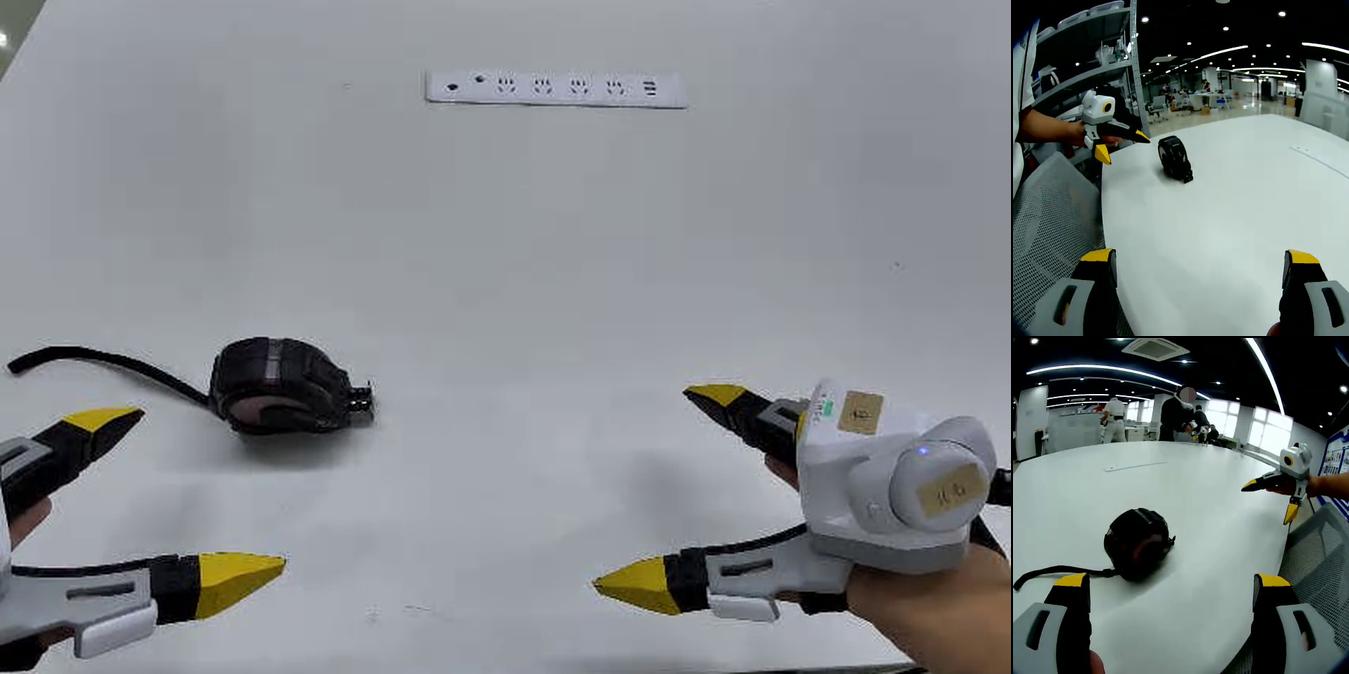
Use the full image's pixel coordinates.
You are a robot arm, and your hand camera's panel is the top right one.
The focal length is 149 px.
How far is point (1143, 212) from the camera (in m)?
0.25
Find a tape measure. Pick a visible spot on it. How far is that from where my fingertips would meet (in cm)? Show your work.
Where the fingertips would meet: pixel (1204, 245), depth: about 12.5 cm
Tape measure: pixel (1174, 157), depth: about 31.0 cm
Ahead = object depth - fingertip depth = 31.0 - 12.5 = 18.5 cm
Right of the fingertips: about -5.8 cm
Down from the fingertips: about -10.3 cm
Straight-line distance = sqrt(ahead^2 + right^2 + down^2) = sqrt(18.5^2 + (-5.8)^2 + (-10.3)^2) = 22.0 cm
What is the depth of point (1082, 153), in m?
0.91
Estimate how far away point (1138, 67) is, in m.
0.74
